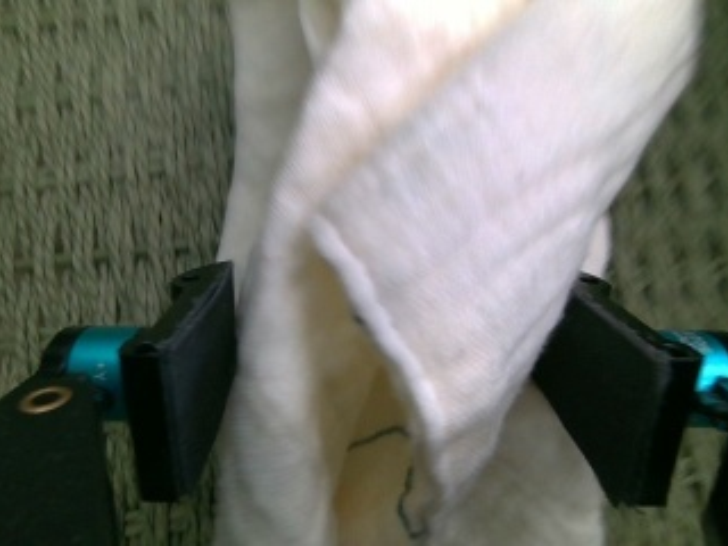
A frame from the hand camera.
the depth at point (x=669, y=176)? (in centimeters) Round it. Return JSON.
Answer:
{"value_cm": 14}
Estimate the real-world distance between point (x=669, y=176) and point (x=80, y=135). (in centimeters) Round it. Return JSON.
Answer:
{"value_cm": 16}
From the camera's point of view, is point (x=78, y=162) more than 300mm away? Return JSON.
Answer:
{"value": false}
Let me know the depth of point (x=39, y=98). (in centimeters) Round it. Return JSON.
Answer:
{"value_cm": 13}
